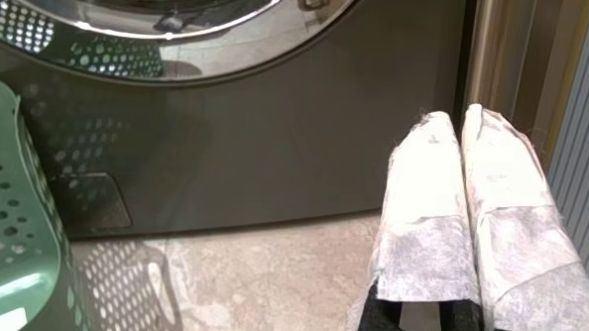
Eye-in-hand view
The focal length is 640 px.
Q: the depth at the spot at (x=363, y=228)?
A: 930 millimeters
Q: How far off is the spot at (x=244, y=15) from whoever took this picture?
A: 684 millimeters
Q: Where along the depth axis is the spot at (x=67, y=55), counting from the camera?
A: 722 millimeters
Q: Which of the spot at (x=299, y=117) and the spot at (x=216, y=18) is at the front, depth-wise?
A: the spot at (x=216, y=18)
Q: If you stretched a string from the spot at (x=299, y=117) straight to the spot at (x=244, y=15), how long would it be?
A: 158 millimeters
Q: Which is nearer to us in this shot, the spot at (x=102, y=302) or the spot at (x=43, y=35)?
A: the spot at (x=43, y=35)
